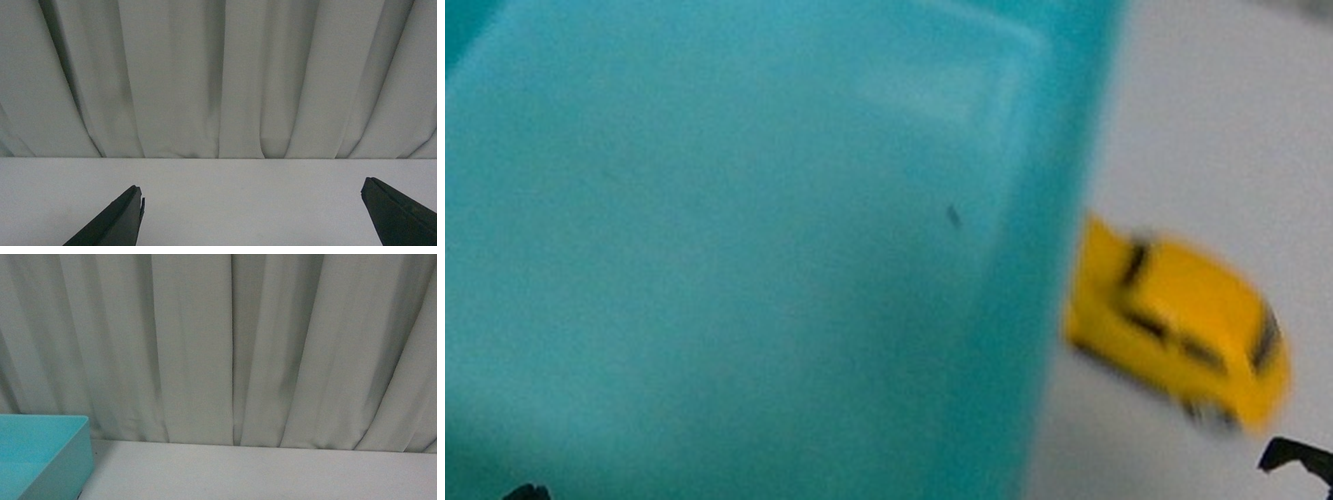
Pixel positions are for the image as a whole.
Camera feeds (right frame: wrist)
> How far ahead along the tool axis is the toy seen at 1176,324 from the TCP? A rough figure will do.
19 cm or so.
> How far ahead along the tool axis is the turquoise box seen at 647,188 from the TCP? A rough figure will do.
25 cm or so.
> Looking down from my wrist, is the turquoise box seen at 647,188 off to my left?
Yes.
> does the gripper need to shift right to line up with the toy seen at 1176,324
Yes.
